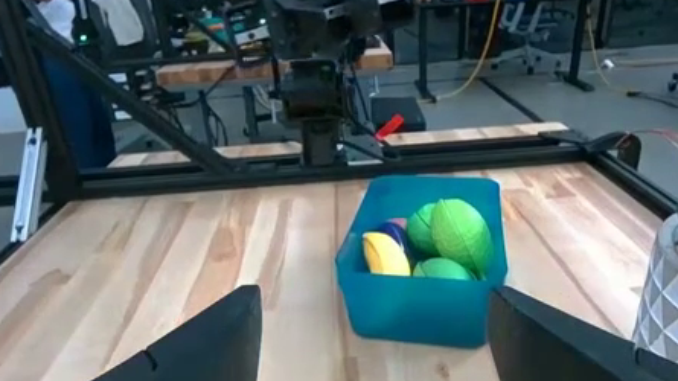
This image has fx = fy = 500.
The camera's distance to the small blue-teal plastic tupperware at (428, 310) comes out to 0.35 metres.
Compared with the jaws, the small blue-teal plastic tupperware at (428, 310) is off to the right.
